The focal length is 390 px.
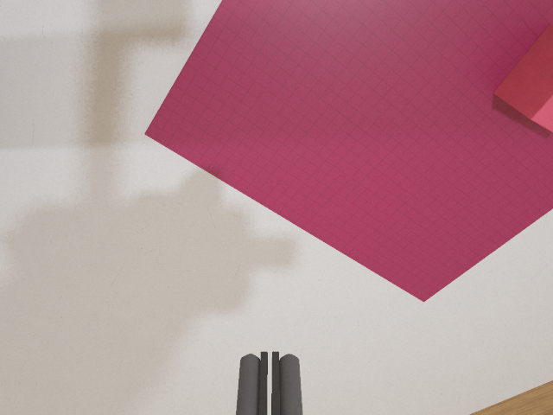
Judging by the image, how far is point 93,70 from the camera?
0.862 feet

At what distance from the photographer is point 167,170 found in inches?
12.05

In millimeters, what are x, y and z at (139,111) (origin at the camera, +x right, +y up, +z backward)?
(-98, 69, -279)

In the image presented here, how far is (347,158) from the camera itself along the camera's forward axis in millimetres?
298

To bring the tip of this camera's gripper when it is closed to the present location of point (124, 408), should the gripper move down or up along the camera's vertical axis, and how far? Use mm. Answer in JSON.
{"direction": "down", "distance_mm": 215}

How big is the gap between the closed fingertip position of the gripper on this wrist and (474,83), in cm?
25.0

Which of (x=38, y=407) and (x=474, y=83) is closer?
(x=474, y=83)

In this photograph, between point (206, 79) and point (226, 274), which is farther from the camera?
point (226, 274)

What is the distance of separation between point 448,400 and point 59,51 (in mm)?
551

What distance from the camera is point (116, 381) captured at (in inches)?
18.49

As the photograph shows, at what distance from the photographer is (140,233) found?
34.1cm

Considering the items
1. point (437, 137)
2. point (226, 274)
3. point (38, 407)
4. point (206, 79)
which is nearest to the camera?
point (206, 79)

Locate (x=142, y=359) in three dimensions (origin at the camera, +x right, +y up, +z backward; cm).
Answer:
(-15.3, -17.3, -44.4)

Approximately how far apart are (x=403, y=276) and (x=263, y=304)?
0.456 feet

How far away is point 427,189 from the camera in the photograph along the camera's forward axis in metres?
0.314

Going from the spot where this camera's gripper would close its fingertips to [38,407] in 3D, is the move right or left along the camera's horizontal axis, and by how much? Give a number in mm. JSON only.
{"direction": "left", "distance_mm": 306}

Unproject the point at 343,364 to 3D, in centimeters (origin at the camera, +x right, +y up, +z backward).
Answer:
(7.7, -18.0, -44.8)

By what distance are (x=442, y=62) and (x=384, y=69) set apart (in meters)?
0.038

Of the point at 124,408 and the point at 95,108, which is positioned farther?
the point at 124,408

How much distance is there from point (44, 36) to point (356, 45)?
0.660 feet

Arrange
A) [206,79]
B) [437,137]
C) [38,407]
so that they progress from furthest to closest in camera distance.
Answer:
[38,407], [437,137], [206,79]

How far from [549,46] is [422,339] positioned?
30.4cm

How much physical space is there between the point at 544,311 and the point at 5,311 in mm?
551

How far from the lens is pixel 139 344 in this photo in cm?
42.9

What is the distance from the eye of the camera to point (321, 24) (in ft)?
0.804

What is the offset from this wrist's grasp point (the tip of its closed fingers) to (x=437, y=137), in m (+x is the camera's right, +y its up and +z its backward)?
(0.121, 0.096, -0.187)

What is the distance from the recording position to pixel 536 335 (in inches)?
16.47
